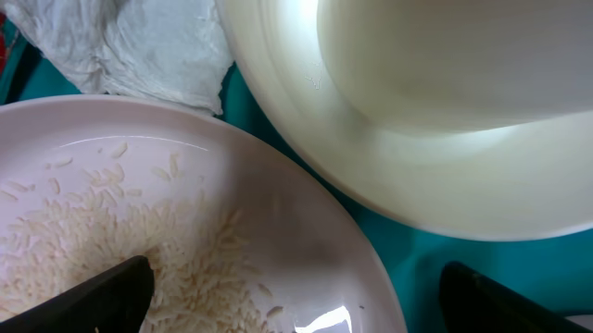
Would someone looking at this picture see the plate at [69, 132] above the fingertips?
yes

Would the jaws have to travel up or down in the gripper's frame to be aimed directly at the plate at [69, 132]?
up

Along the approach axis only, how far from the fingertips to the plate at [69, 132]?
about 2.3 centimeters

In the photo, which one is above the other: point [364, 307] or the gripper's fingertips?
the gripper's fingertips

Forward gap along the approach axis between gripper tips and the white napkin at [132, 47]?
about 2.6 centimeters

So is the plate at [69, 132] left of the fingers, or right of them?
left

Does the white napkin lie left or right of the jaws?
left

